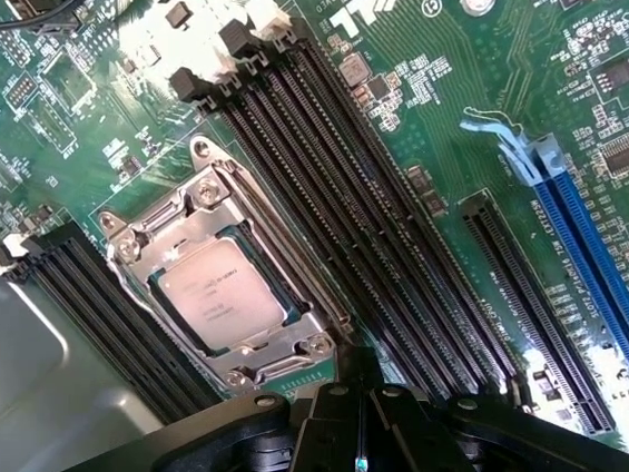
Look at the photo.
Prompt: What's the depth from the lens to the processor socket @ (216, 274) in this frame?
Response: 16.1 cm.

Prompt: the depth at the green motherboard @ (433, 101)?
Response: 12.3 cm.

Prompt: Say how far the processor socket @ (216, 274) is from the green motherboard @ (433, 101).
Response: 9.5 cm.

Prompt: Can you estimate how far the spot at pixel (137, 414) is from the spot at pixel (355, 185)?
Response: 17.1 cm.

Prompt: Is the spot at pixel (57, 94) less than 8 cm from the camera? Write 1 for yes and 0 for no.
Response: 0

